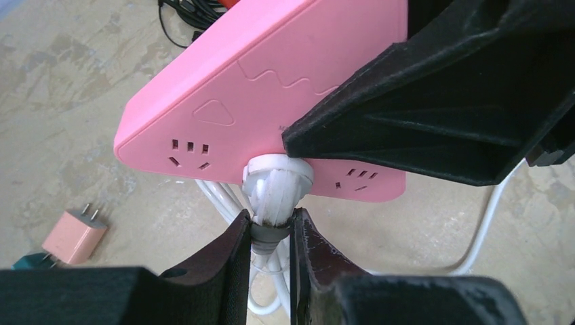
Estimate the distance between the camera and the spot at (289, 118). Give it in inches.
4.4 inches
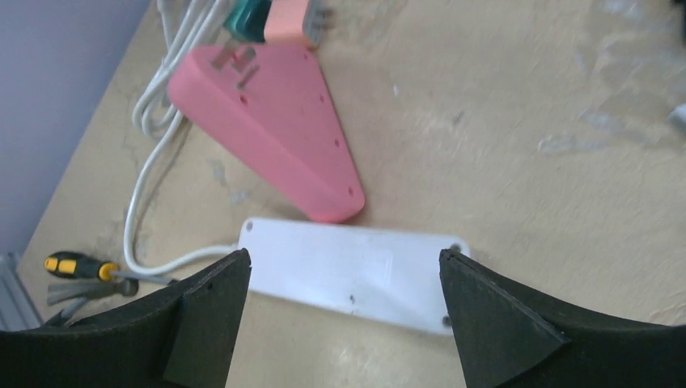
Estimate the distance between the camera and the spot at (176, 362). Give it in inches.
3.4 inches
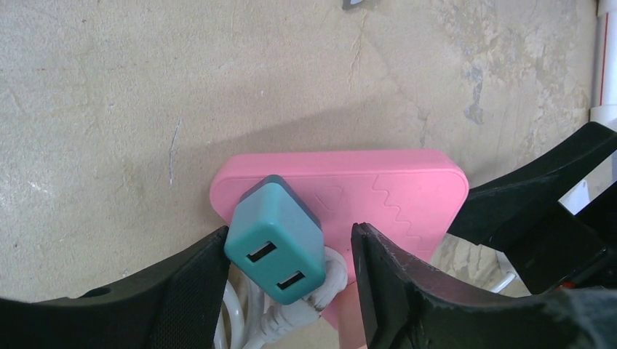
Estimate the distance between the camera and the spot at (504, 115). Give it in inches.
13.3 inches
